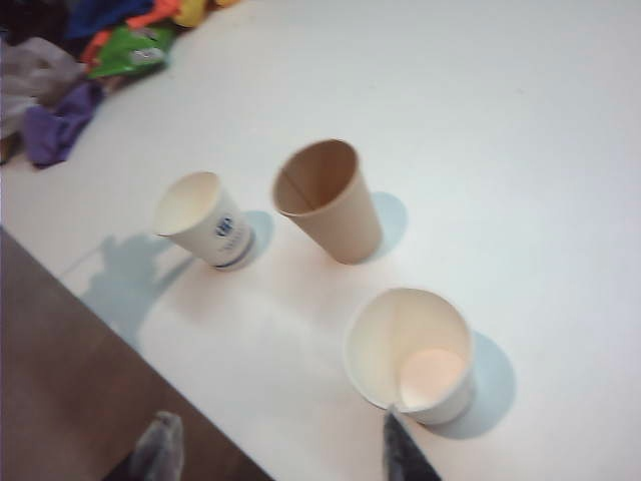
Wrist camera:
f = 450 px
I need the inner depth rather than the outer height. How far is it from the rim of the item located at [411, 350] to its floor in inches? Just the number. 3.3
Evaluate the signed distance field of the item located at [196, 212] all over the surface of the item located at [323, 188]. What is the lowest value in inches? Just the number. 2.3
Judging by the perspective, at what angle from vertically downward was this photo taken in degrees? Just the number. 43
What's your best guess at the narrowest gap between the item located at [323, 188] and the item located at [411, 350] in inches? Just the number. 3.1
